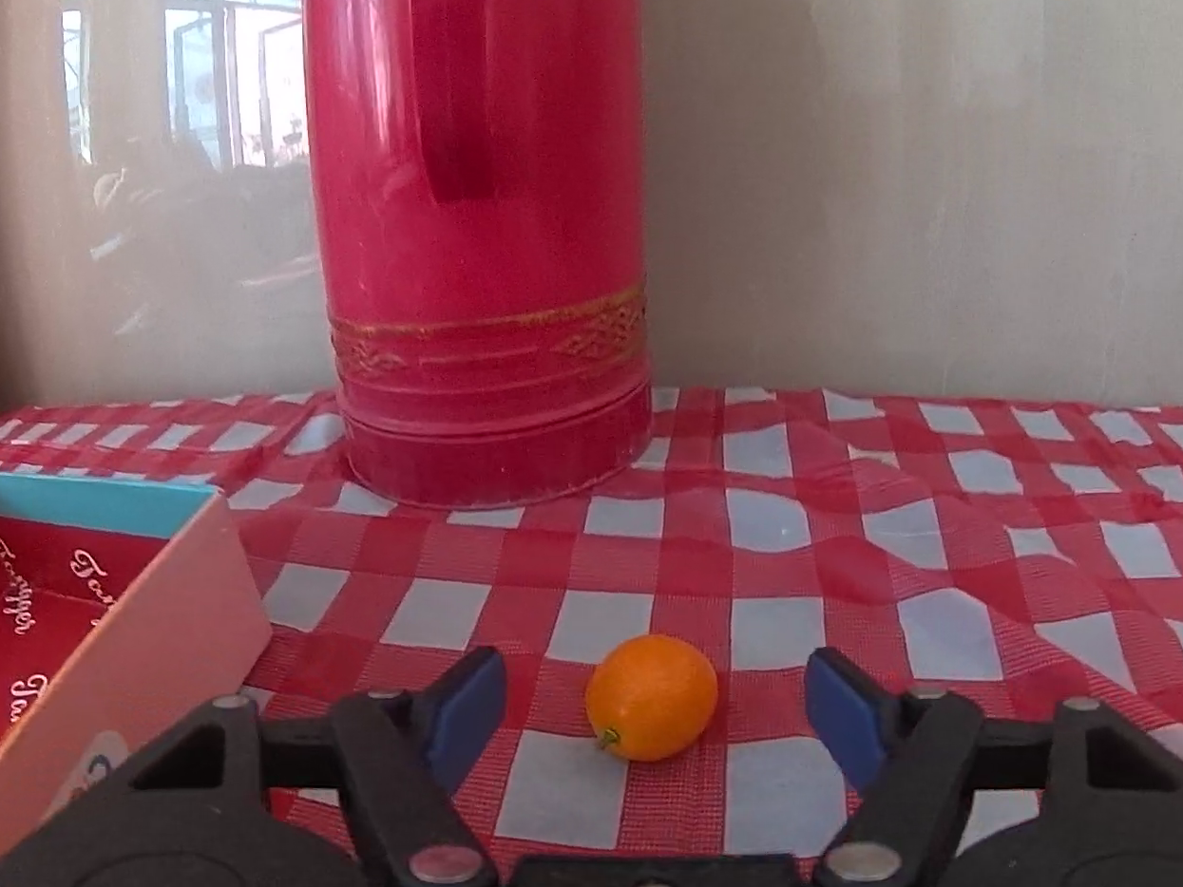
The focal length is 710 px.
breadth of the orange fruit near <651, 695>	3 centimetres
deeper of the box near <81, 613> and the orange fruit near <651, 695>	the box
